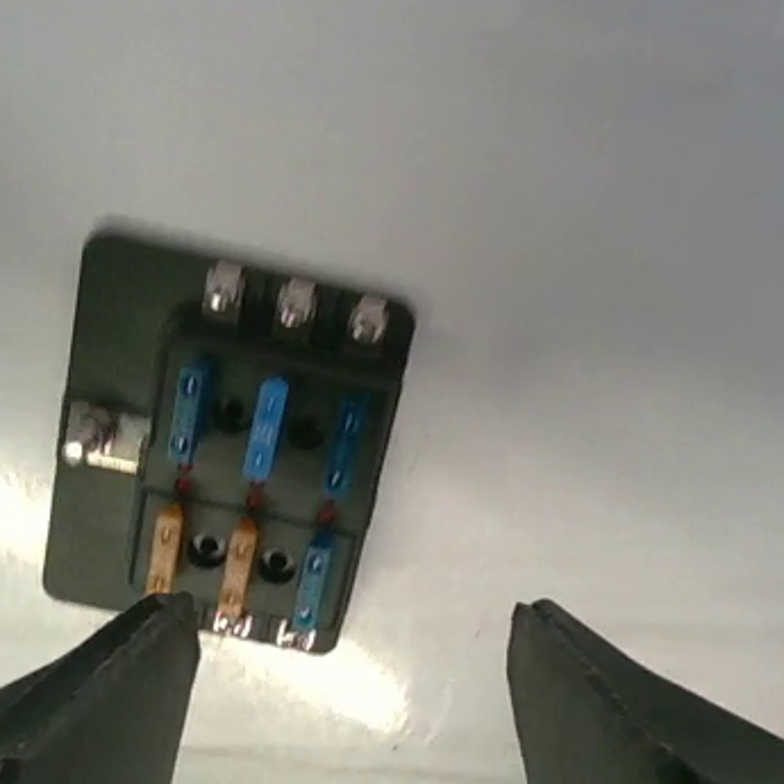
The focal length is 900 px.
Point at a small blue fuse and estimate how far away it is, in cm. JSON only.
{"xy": [319, 553], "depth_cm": 19.2}
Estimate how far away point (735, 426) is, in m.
0.195
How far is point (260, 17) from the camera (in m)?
0.170
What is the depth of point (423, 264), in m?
0.185
